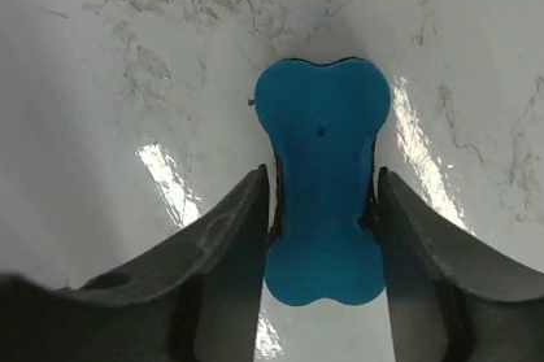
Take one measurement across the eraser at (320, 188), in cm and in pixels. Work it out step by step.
Physical span ≈ 6.8 cm
Edges: (320, 65), (320, 299)
Span in pixels = 299 - 65 = 234 px
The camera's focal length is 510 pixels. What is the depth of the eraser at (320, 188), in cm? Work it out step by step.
Distance from the camera = focal length × physical span / span in pixels = 510 × 6.8 / 234 = 14.8 cm
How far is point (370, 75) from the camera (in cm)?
13.9
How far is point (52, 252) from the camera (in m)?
0.17
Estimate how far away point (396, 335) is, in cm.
11.2
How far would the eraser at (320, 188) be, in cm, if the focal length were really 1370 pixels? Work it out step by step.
Distance from the camera = focal length × physical span / span in pixels = 1370 × 6.8 / 234 = 39.8 cm
